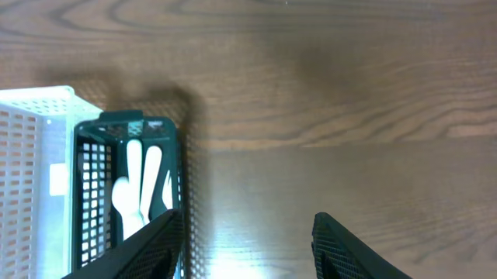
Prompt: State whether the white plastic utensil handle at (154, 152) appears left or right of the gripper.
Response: left

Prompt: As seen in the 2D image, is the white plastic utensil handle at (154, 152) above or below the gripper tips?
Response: above

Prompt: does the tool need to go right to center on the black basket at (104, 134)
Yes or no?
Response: no

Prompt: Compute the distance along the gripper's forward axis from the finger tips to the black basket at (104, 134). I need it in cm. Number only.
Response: 23.7

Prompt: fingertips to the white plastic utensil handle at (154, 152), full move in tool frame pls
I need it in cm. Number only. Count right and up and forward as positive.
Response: [-13.8, -10.3, 25.9]

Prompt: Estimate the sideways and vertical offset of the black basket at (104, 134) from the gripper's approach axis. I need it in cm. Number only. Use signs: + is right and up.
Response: [-19.3, -6.5]

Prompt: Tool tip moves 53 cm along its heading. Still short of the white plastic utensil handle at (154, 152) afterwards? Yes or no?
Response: no

